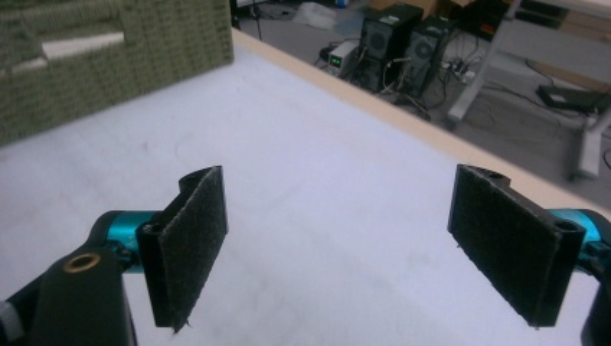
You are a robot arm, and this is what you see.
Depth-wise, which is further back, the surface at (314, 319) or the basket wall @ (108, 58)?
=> The basket wall @ (108, 58).
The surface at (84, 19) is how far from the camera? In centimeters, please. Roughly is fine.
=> 34 centimeters.
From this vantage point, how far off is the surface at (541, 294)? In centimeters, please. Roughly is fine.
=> 7 centimeters.
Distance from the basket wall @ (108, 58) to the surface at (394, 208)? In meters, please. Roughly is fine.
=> 0.37 meters.
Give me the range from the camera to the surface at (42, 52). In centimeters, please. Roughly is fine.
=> 32 centimeters.
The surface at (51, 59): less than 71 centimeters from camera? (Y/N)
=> Y.
